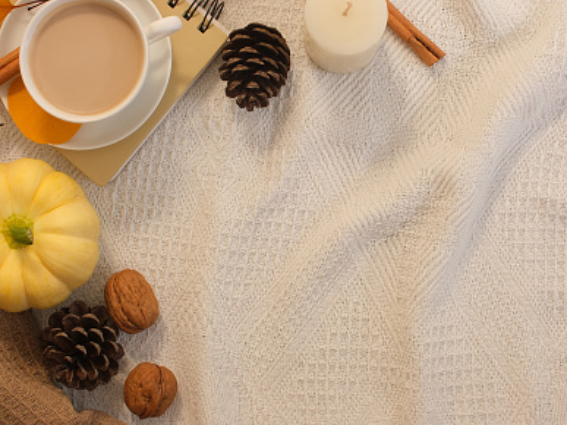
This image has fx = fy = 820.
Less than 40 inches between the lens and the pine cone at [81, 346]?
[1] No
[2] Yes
2
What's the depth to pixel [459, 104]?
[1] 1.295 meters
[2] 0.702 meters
2
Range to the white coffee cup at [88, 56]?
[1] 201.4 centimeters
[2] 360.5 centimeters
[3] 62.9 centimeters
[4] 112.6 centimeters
3
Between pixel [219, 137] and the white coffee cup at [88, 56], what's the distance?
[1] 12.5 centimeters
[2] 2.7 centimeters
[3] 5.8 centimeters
1
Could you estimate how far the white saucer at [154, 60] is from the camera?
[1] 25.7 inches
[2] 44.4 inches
1
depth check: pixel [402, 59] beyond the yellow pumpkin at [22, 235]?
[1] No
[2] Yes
2
